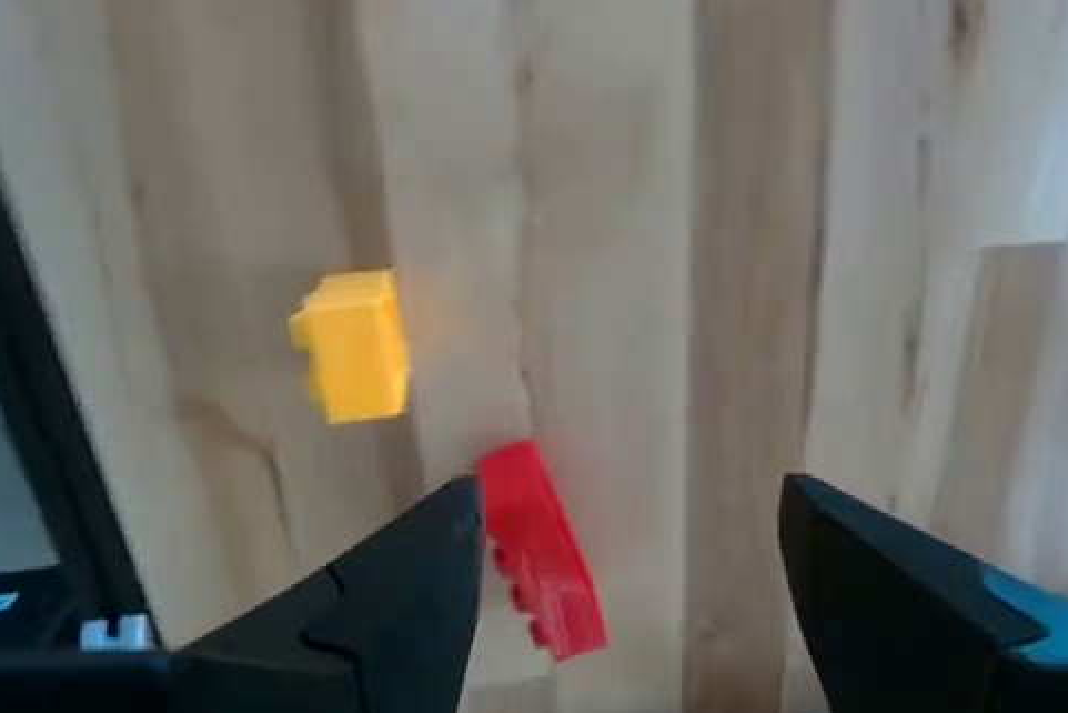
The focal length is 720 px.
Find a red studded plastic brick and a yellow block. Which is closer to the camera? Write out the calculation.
Red studded plastic brick: pixel (540, 560), depth ~ 21.7 cm
Yellow block: pixel (347, 327), depth ~ 18.2 cm
Comparison: 18.2 < 21.7
Closer: yellow block
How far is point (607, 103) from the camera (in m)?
0.201
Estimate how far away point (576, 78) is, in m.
0.198
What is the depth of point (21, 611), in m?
0.374
